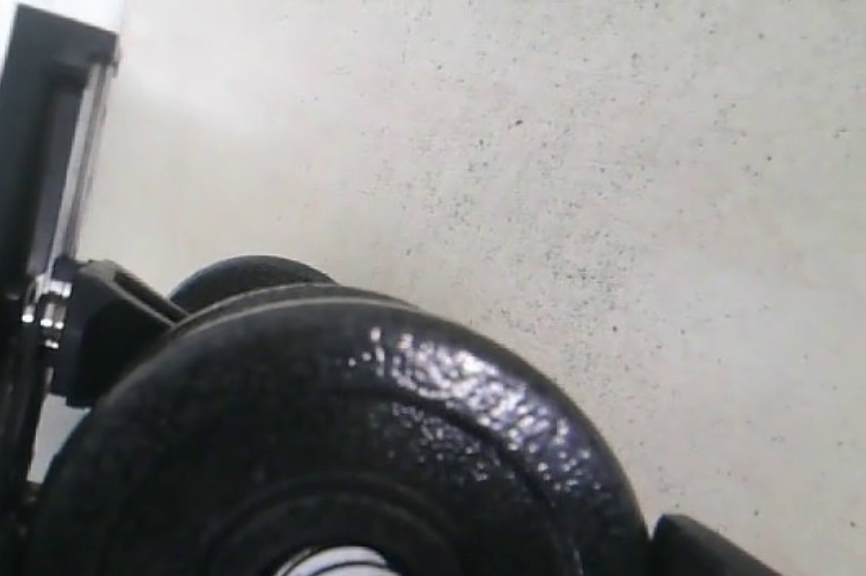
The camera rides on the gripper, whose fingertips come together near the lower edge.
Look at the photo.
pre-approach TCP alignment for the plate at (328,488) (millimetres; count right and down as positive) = -1, -17
